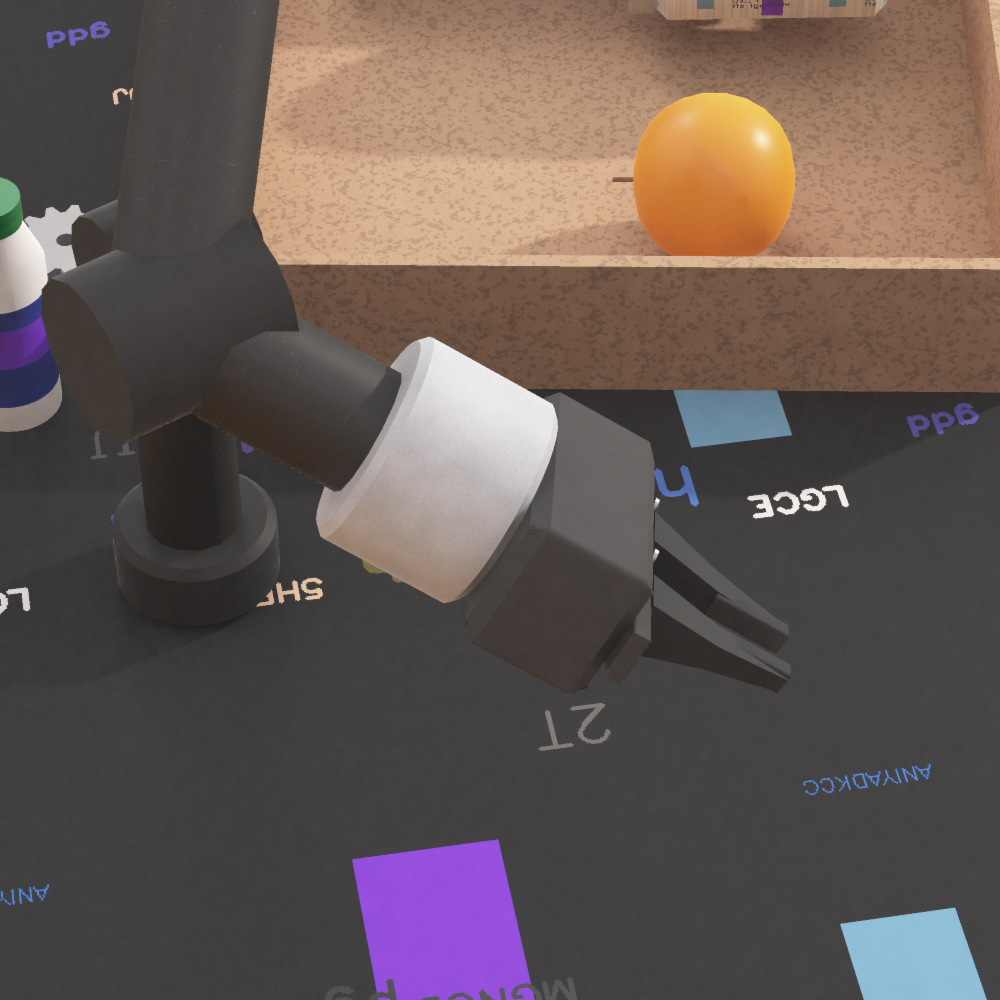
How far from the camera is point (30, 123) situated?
5.776 ft

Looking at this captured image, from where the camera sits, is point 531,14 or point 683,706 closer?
point 683,706

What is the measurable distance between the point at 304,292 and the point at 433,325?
2.42 inches

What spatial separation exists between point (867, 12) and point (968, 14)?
0.07 m

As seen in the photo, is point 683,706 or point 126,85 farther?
point 126,85

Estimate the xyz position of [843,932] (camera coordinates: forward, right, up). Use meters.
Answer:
(1.382, 0.137, -0.173)

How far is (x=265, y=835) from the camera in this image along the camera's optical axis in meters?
1.42

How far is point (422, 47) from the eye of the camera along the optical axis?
1.80m

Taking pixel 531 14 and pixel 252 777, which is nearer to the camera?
pixel 252 777

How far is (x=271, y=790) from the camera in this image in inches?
56.61

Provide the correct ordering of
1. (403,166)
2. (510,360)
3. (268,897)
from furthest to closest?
1. (403,166)
2. (510,360)
3. (268,897)

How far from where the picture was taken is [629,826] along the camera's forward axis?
4.668ft

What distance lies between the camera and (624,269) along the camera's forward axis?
1563 millimetres

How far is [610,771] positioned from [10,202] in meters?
0.37

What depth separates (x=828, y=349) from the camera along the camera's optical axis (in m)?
1.59

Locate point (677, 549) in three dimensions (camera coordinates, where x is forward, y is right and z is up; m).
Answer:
(1.109, 0.057, -0.016)

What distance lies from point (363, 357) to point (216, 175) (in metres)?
0.07

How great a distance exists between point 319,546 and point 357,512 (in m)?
0.49

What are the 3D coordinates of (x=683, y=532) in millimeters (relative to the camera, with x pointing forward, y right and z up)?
(1546, 82, -15)

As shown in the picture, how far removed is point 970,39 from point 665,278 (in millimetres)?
303

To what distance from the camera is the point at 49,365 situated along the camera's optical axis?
158.4 centimetres

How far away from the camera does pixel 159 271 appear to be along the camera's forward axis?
1.04m

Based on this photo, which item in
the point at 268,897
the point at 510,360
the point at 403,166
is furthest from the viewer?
the point at 403,166
